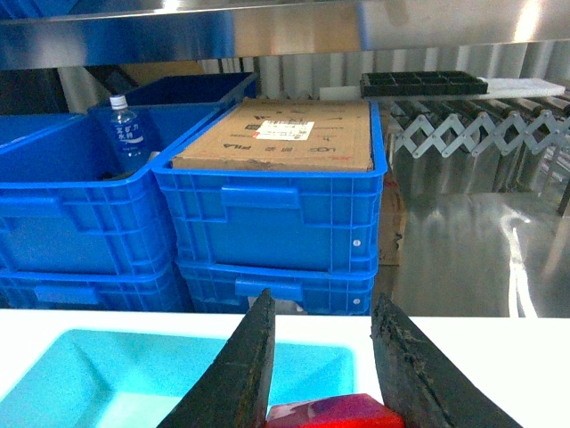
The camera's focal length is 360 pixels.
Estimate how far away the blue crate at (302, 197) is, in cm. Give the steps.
Physical size ≈ 30.2 cm
Edge pixels: (172, 217), (382, 185)
Size in the image = √((382 − 172)² + (217 − 185)²) = 212 px
Depth = focal length × physical size ÷ size in the image = 360 × 30.2 ÷ 212 = 51.3 cm
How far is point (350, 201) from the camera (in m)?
0.47
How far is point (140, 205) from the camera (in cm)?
49.2
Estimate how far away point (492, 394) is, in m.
0.41
